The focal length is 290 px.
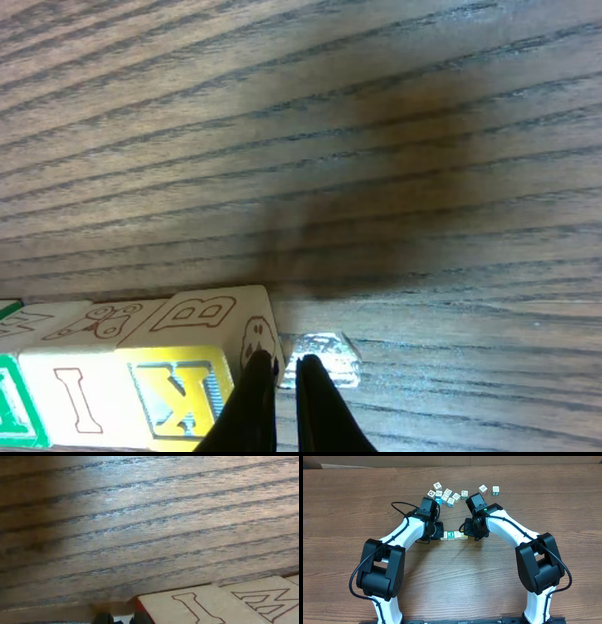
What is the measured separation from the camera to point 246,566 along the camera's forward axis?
0.117 m

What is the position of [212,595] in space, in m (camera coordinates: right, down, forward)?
(0.021, 0.019, 0.104)

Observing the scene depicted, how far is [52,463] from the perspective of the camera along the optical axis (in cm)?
8.2

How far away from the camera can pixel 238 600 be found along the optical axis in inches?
4.15

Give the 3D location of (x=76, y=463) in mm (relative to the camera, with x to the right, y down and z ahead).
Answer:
(-22, -23, 84)

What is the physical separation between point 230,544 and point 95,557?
5.0 centimetres

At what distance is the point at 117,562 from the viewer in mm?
98

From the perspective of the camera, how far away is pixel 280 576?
0.124 metres

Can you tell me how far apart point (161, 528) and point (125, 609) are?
3.1cm

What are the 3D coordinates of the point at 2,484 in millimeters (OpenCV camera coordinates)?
(-42, -16, 78)

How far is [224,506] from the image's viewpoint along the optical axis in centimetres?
10.6

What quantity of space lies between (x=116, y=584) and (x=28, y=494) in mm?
42

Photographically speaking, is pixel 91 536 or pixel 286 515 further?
pixel 286 515

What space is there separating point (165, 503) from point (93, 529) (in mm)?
25

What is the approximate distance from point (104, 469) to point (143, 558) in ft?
0.109

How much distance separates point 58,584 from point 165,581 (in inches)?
1.48

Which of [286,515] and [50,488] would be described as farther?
[286,515]

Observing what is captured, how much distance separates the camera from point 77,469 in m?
0.085

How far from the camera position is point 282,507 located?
11.5cm

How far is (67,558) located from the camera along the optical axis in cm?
9.1
